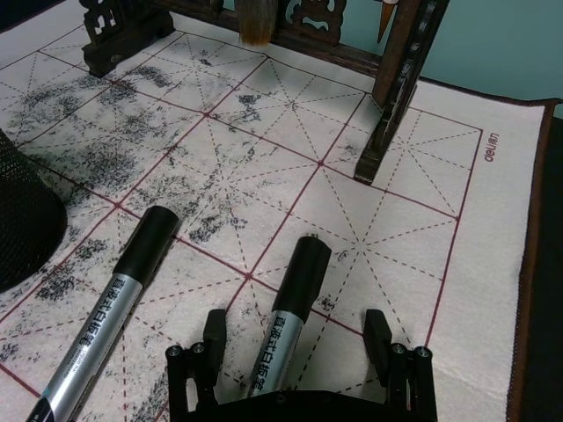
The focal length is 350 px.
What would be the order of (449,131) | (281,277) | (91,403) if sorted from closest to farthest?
(91,403) → (281,277) → (449,131)

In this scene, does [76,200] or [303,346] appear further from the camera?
[76,200]

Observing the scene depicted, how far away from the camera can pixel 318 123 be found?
26.9 centimetres

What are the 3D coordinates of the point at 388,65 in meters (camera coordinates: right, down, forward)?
(0.067, -0.089, 0.211)

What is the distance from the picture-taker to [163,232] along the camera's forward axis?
0.639 ft

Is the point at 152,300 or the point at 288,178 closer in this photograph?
the point at 152,300

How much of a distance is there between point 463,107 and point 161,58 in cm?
26.8

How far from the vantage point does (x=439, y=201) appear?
22.8 cm

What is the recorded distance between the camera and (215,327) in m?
0.15

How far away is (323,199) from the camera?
0.23 metres

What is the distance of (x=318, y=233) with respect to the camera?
0.695ft

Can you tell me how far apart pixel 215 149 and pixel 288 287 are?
122 mm

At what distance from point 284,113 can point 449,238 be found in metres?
0.15

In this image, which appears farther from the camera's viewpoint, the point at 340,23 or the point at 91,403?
the point at 340,23

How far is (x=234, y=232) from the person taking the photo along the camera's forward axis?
21.1 centimetres

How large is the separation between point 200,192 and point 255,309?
0.285ft

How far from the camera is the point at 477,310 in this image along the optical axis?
0.18 meters

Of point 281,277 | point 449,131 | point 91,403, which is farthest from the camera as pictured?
point 449,131

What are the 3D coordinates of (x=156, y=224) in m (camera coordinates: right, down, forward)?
(-0.069, 0.008, 0.194)

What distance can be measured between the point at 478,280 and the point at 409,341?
0.187 feet

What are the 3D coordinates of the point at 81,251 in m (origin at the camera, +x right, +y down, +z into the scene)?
(-0.115, 0.023, 0.200)

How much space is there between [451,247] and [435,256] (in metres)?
0.01

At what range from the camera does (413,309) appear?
18.5cm
